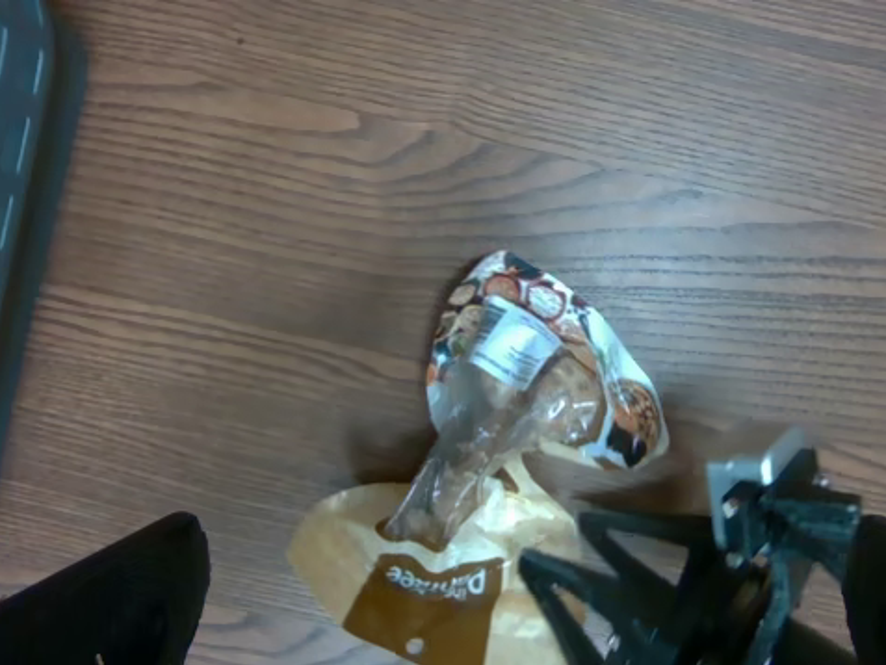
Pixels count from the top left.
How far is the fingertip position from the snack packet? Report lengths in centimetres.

20.8 centimeters

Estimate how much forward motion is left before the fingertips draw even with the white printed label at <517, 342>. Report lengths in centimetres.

18.7 centimeters

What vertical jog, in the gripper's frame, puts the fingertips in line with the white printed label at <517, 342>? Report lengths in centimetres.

5.7 centimeters down

